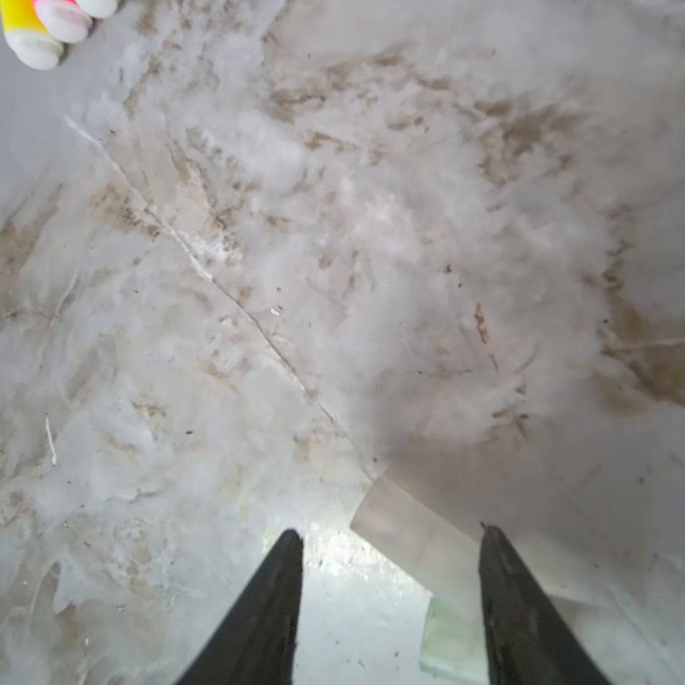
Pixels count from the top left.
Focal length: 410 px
is the frosted cap at pixel (68, 23) to the right of the robot's gripper?
A) No
B) Yes
A)
Tell me the move, in the camera's own directions (left/right, up/down, forward/back), that brings the frosted cap at pixel (68, 23) to where the yellow marker pen at pixel (31, 43) is.
left by 1.5 centimetres, down by 0.5 centimetres, forward by 0.3 centimetres
